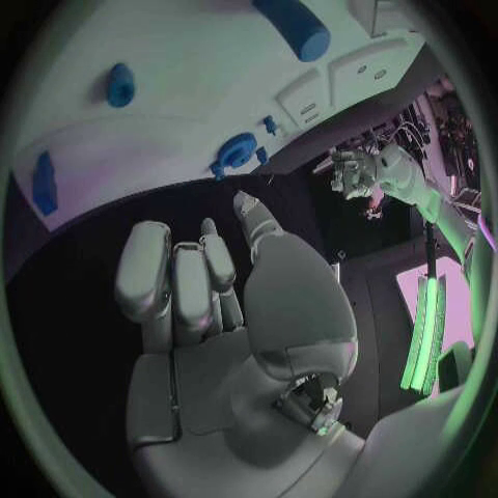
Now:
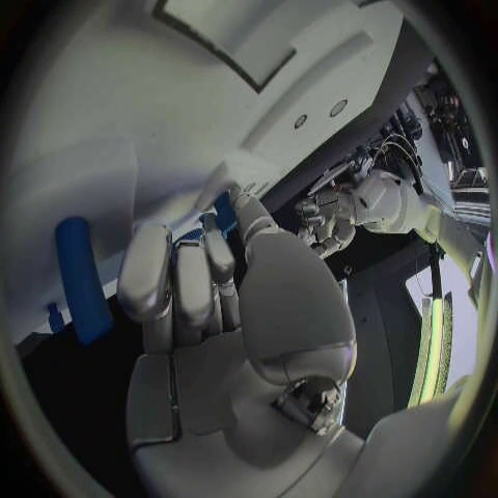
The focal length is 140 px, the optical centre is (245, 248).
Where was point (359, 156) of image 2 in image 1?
[367, 144]
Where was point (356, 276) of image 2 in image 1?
[349, 262]
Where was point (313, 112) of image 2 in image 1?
[369, 67]
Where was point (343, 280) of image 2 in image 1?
[337, 264]
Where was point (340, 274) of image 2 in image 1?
[334, 257]
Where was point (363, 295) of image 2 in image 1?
[355, 280]
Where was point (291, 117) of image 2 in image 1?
[360, 62]
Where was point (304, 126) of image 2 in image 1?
[360, 74]
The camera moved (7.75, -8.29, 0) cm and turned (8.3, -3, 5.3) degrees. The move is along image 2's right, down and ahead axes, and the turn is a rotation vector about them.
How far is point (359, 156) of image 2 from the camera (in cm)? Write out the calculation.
Same point in image 1: (367, 144)
Lens distortion: too large to triangulate
Depth ≈ 92.2 cm
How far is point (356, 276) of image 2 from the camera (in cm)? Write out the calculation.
Same point in image 1: (349, 262)
Lens distortion: too large to triangulate
Depth ≈ 222.7 cm
